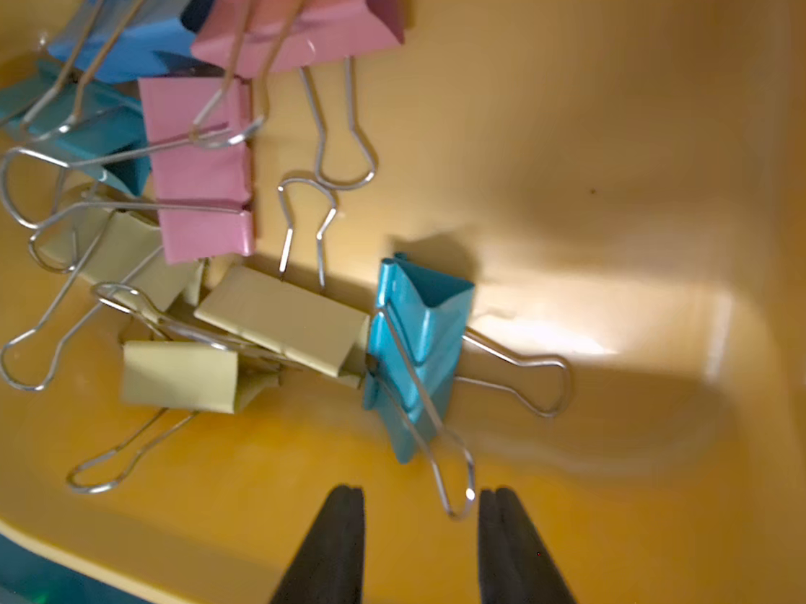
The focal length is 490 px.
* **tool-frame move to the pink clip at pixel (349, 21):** Left by 1.4 cm, up by 8.0 cm, forward by 6.0 cm
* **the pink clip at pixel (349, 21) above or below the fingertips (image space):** Above
